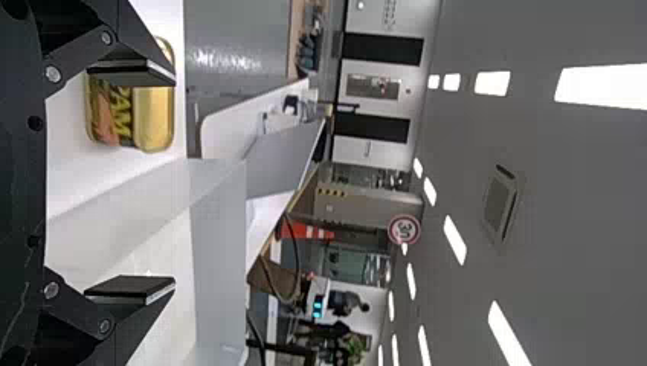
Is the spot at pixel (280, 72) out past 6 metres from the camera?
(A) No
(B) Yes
(A) No
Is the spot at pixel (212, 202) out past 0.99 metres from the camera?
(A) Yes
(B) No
(B) No
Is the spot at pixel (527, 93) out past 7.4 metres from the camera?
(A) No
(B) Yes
(A) No
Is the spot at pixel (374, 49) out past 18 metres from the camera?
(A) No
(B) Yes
(A) No
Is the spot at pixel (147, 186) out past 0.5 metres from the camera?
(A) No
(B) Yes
(A) No
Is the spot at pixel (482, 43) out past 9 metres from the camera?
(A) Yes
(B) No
(B) No
